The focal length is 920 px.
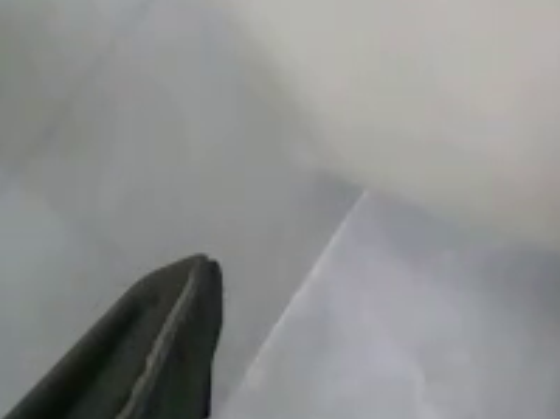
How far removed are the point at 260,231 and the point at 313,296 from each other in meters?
0.123

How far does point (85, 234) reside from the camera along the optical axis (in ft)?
2.767

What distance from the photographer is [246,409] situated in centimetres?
104.8

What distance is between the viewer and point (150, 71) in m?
0.831

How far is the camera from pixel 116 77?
808 millimetres

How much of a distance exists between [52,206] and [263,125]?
0.737ft

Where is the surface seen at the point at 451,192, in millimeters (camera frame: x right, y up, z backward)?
(154, 16, -830)

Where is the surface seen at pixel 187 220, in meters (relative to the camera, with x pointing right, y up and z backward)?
(-0.081, -0.012, -0.919)

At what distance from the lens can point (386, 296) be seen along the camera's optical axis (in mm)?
1034

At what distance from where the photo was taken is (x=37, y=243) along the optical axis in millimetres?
813

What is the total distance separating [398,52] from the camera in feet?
2.155

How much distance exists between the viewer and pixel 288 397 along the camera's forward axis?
1031mm

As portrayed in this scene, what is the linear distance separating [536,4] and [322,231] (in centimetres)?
57.8

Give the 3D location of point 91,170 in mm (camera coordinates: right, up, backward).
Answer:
(-145, 30, -821)

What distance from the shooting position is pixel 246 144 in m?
0.938

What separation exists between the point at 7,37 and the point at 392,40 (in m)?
0.271

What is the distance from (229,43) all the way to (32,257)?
0.795 ft

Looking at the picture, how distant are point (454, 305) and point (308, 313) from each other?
17.4 centimetres

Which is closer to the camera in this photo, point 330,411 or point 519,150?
point 519,150
